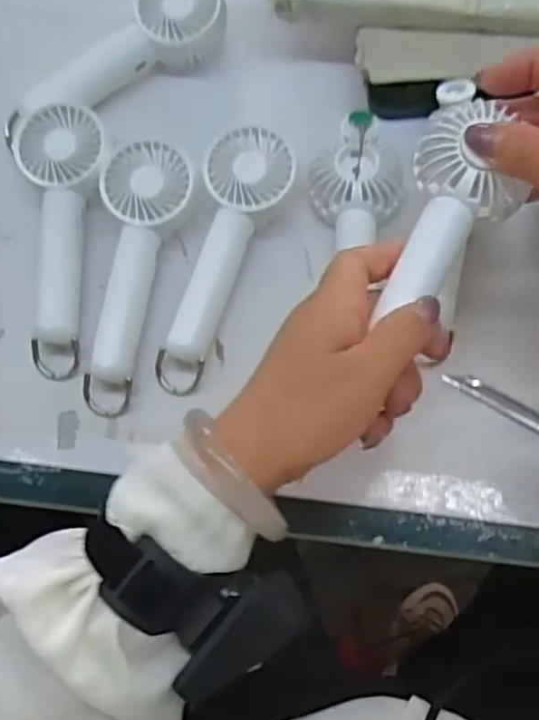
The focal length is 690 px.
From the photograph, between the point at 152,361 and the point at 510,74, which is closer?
the point at 510,74

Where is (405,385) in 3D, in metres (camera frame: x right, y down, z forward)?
(0.064, 0.013, 0.323)

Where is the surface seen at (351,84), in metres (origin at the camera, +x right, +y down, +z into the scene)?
(0.055, -0.179, 0.487)

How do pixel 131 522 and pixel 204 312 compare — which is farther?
pixel 204 312

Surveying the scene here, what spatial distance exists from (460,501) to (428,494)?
0.063 feet

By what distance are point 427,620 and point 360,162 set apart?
61.9 centimetres

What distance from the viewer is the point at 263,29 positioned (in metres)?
0.510

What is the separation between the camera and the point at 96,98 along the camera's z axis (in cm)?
47.7

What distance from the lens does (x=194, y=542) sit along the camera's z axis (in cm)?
29.0

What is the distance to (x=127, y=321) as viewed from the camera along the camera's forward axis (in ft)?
1.415

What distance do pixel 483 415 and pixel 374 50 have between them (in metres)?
0.234

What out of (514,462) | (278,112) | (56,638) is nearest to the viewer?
(56,638)

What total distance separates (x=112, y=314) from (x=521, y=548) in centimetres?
27.7

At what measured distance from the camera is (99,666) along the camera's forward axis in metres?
0.284

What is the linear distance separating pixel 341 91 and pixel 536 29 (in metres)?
0.124

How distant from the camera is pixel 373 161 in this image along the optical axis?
438 millimetres

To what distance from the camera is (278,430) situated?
0.949ft

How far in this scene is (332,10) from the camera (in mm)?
449

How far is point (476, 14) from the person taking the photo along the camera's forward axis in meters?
0.438

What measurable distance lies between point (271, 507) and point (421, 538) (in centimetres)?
13.0

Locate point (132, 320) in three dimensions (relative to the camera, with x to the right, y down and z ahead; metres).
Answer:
(-0.082, -0.021, 0.432)

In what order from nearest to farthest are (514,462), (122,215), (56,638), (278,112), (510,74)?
(56,638), (510,74), (514,462), (122,215), (278,112)

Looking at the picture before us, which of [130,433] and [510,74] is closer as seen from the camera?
[510,74]
